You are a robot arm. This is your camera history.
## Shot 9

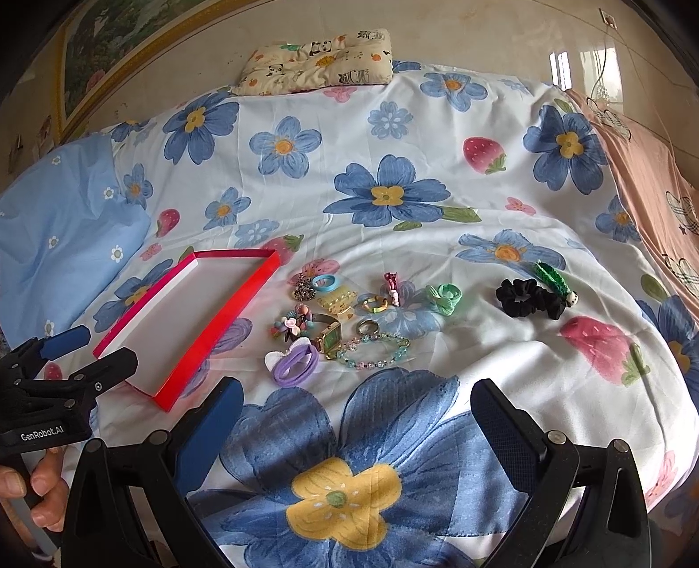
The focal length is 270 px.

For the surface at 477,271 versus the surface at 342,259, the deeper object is the surface at 342,259.
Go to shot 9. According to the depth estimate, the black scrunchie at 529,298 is 25.7 centimeters from the camera.
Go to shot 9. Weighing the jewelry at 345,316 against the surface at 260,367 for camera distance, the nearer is the surface at 260,367.
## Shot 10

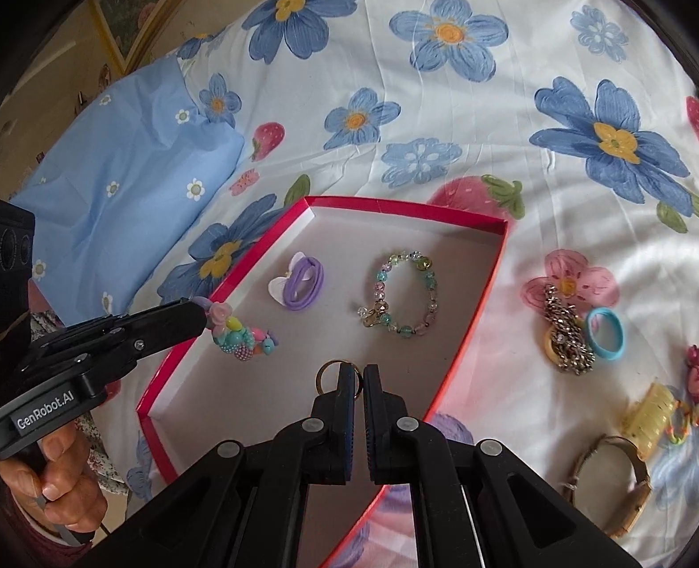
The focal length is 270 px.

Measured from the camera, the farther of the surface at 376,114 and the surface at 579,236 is the surface at 376,114.
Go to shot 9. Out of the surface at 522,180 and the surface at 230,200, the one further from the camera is the surface at 230,200.
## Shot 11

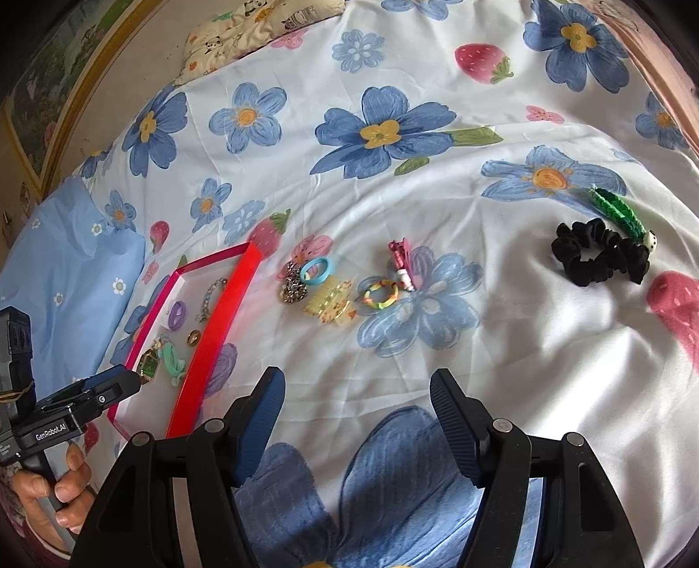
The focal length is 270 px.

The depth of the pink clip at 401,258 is 23.1 centimeters.
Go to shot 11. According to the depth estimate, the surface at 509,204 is 21.1 centimeters from the camera.
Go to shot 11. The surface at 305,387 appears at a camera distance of 19.2 centimeters.
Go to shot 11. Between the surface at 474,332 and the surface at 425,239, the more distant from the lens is the surface at 425,239.
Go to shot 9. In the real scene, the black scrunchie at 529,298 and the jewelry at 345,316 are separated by 21.5 centimeters, point to point.
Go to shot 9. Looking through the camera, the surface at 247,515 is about 12.5 centimeters away.
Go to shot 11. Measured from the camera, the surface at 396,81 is 43.0 centimeters away.
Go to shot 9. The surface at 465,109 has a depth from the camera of 55.0 centimeters.
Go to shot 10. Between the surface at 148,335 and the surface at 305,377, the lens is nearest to the surface at 148,335.
